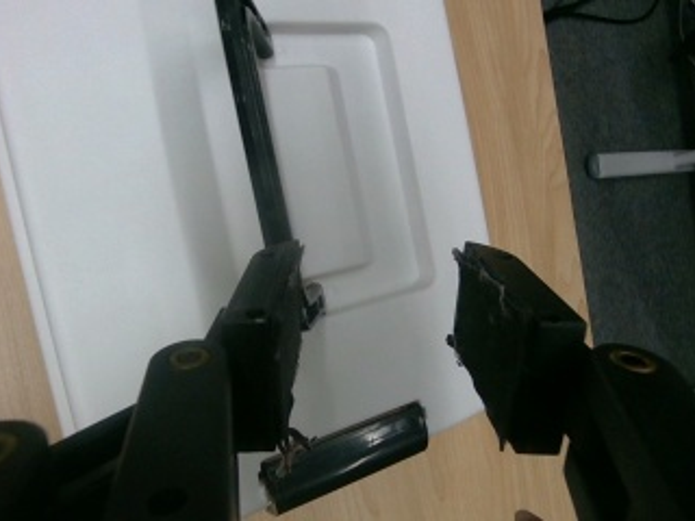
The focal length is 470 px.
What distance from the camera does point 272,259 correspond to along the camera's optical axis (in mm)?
96

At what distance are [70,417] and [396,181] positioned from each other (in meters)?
0.15

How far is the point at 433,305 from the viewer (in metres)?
0.20

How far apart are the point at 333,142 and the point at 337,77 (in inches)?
1.10

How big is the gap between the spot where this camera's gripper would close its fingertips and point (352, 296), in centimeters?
7.4

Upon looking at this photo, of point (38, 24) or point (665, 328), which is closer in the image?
point (38, 24)

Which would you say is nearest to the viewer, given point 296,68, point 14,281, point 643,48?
point 296,68

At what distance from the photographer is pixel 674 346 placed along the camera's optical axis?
1.47m

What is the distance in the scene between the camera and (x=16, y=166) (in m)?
0.14

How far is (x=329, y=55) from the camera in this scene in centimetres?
18.8

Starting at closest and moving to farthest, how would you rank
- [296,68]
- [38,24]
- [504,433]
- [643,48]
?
[504,433], [38,24], [296,68], [643,48]

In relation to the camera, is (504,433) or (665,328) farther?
(665,328)

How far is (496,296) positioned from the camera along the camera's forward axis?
0.09 meters

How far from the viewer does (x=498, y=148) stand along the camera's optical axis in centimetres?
40.6

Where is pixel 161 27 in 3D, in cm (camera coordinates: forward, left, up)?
(15.6, 6.2, 7.8)

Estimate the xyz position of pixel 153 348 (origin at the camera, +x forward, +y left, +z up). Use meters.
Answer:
(0.151, 0.063, -0.029)

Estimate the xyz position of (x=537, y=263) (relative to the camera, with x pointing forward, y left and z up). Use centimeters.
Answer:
(42.3, -16.8, -0.3)

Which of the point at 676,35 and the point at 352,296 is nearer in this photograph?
the point at 352,296

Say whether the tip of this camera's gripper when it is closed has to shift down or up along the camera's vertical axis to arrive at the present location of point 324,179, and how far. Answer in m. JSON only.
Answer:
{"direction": "up", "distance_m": 0.038}

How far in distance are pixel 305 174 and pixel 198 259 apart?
5.1 cm

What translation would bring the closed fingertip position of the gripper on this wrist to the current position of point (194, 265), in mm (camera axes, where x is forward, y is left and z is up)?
(44, 57, 5)

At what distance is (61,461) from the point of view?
0.195ft

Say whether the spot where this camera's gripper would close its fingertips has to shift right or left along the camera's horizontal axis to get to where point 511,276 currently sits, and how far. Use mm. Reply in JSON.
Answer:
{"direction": "right", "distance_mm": 25}

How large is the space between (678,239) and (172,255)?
67.70 inches

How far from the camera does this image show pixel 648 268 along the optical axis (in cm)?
142.2

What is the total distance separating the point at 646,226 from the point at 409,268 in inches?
59.08

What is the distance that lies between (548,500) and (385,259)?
35.2 cm
